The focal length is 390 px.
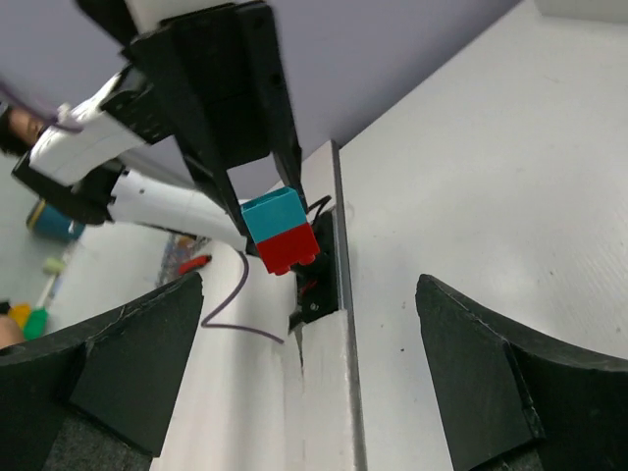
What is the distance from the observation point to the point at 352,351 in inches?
20.39

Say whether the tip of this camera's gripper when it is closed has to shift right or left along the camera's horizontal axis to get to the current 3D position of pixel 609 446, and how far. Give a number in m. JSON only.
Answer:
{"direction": "right", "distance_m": 0.045}

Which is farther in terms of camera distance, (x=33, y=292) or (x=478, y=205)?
(x=33, y=292)

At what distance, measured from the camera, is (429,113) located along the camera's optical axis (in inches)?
24.48

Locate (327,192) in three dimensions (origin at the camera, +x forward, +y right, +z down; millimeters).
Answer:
(726, 10, -76)

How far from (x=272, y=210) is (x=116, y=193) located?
15.45 inches

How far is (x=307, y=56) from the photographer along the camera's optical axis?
678 millimetres

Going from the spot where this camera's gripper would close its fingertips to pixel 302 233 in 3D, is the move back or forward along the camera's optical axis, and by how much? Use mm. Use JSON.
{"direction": "forward", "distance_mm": 65}

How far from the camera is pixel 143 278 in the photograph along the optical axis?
2.53 m

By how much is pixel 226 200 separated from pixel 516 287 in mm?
313

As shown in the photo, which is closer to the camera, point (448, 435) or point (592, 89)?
point (448, 435)

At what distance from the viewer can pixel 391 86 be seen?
2.378 ft

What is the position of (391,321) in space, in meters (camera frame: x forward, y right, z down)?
(0.492, 0.088, 0.112)

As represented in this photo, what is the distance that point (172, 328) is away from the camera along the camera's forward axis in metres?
0.12

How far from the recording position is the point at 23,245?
2363 millimetres

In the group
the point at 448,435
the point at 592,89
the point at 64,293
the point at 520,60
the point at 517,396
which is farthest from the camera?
the point at 64,293

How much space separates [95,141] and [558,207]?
1.613 ft

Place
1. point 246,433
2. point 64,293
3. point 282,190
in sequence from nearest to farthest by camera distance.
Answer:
point 282,190 → point 246,433 → point 64,293

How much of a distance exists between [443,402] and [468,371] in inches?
1.03

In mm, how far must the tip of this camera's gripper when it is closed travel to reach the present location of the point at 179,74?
149

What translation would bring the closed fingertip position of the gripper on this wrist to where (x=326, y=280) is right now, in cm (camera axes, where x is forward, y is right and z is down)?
(45.8, 1.2, 5.5)

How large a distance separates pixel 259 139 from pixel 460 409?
0.738ft

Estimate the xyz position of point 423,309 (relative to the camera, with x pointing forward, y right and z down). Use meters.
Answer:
(0.137, 0.036, 0.027)

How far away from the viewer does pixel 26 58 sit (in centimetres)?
63.2

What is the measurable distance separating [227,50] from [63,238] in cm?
286.1

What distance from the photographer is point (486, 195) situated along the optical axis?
0.47 m

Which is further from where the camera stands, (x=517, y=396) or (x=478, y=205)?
(x=478, y=205)
